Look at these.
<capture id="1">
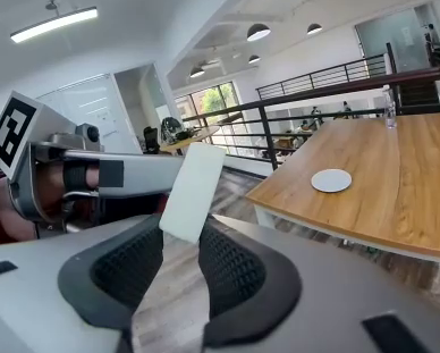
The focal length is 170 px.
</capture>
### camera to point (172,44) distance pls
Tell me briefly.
2.41 m from the camera.

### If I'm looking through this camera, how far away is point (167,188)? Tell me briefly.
It's about 0.13 m away.

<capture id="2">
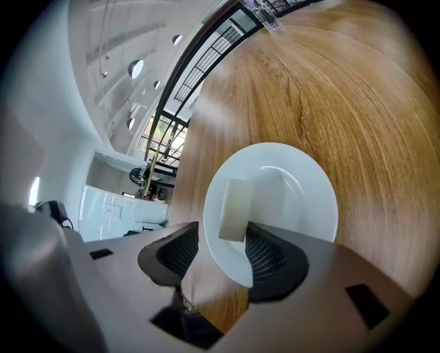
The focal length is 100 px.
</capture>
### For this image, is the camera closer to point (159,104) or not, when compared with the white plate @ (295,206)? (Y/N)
N

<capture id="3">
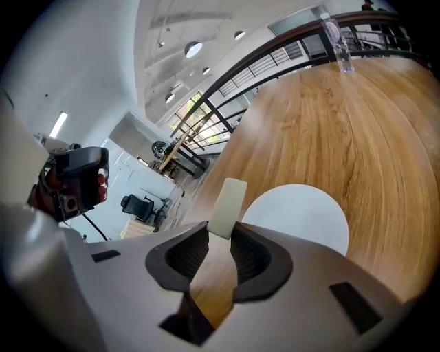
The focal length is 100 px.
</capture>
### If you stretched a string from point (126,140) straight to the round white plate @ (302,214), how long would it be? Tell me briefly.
That's roughly 5.76 m.

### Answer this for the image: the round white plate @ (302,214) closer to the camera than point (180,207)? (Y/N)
Y

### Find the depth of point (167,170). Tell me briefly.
The depth is 3.84 m.

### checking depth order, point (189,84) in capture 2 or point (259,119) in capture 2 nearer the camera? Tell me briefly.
Looks like point (259,119) in capture 2.

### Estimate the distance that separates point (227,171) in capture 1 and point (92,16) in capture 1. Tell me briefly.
Roughly 3.18 m in a straight line.

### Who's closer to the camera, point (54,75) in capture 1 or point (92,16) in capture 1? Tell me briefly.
Point (92,16) in capture 1 is closer.

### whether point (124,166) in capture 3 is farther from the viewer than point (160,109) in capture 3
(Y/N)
N

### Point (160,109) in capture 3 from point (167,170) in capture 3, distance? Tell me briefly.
Approximately 3.21 m.

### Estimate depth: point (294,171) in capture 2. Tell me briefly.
It's roughly 0.09 m from the lens.

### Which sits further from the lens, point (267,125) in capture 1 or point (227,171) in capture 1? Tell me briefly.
Point (227,171) in capture 1, by depth.

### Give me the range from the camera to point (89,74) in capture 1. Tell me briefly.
That's 2.15 m.

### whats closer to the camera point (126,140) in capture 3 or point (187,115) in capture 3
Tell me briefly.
Point (187,115) in capture 3 is nearer.

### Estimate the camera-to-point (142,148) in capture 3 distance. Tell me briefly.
Approximately 4.26 m.

